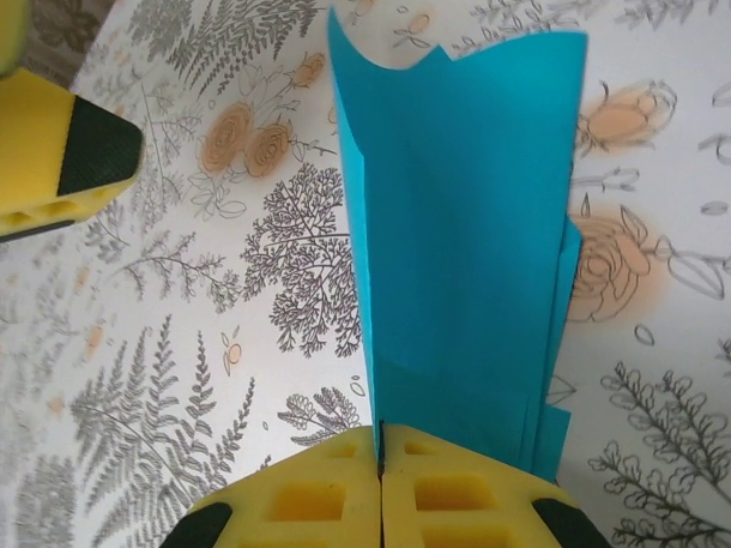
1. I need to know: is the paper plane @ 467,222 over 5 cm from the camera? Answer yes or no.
yes
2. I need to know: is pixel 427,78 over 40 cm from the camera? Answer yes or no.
no
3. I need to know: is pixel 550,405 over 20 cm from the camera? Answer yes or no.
no
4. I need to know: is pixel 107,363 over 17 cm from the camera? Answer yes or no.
yes
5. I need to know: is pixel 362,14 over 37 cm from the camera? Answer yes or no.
no
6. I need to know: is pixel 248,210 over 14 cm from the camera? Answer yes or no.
yes
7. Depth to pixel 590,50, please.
roughly 12.4 cm
